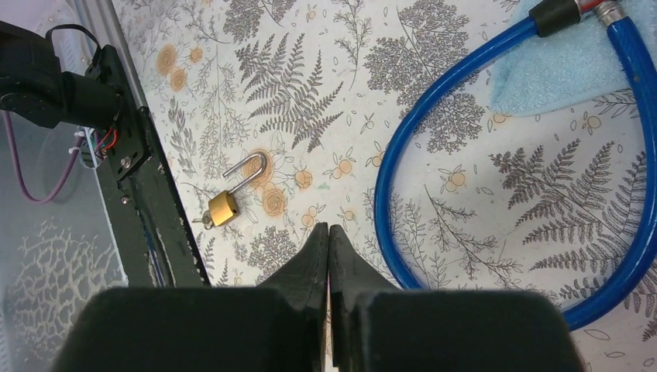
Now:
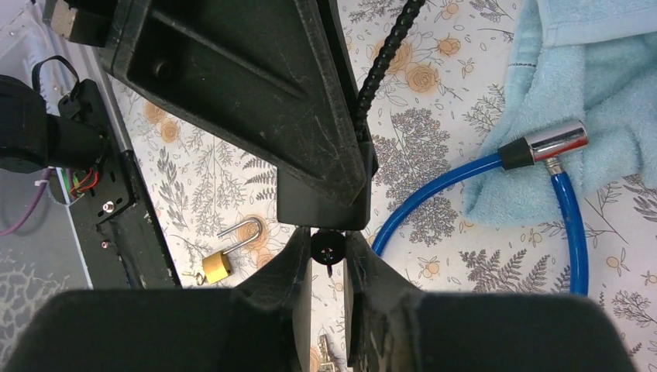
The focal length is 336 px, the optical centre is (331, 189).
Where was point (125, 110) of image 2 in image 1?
[139, 68]
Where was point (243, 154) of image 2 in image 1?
[246, 88]
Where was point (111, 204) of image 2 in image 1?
[128, 159]
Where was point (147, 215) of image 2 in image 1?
[160, 166]
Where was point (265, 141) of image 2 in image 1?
moved
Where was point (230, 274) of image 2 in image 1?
[236, 215]
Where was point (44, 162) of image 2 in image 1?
[63, 111]
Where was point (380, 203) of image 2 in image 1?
[391, 113]
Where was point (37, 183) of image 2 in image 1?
[70, 150]
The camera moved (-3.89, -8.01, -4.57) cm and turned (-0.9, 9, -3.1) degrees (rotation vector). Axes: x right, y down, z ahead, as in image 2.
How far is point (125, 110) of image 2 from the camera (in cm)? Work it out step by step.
Same point in image 1: (139, 68)
Lens distortion: small
Without the rotation = (139, 68) rotated by (0.9, -9, 3.1) degrees = (68, 35)
Shift in y = 35 - 110 = -75 px
Pixels from centre = 35 - 189 = -154 px
Depth = (focal length * move down - pixels from centre * move ahead) / shift = (336 * (-8.01) - (-154) * (-4.57)) / (-75) = (-2691.36 - 703.78) / (-75) = -3395.14 / (-75) = 45.3 cm
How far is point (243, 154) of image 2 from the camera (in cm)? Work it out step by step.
Same point in image 1: (246, 88)
Lens distortion: small
Without the rotation = (246, 88) rotated by (0.9, -9, 3.1) degrees = (193, 70)
Shift in y = 70 - 154 = -84 px
Pixels from centre = 70 - 189 = -119 px
Depth = (focal length * move down - pixels from centre * move ahead) / shift = (336 * (-8.01) - (-119) * (-4.57)) / (-84) = (-2691.36 - 543.83) / (-84) = -3235.19 / (-84) = 38.5 cm
